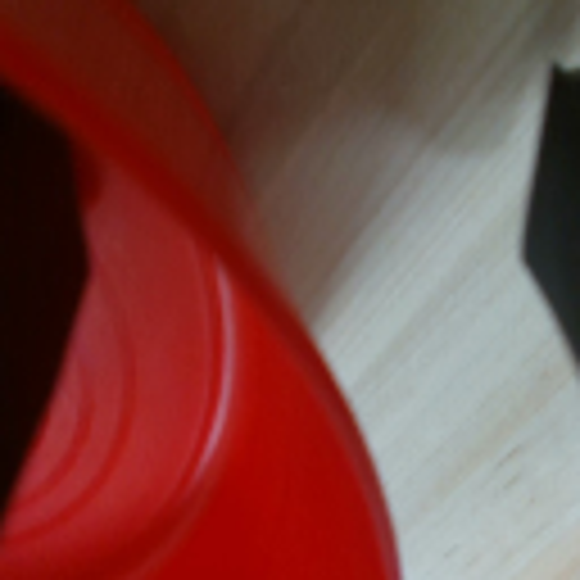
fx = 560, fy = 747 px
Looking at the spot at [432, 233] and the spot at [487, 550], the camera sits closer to the spot at [432, 233].
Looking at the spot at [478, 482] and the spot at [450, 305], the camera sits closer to the spot at [450, 305].
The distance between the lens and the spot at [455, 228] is ten centimetres.
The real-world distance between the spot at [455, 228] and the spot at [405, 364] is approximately two centimetres.
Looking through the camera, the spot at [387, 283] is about ten centimetres away.
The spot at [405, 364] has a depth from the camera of eleven centimetres.
